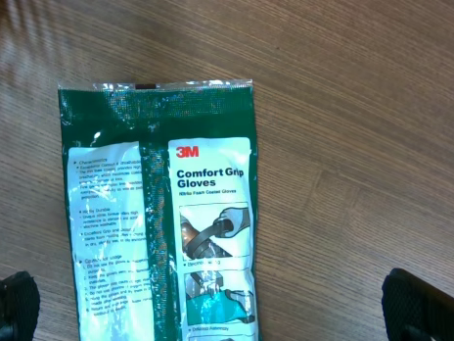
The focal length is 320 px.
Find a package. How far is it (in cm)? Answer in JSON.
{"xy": [159, 138], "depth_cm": 22.9}
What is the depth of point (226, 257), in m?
0.226
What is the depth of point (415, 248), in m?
0.269
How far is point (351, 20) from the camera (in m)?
0.272
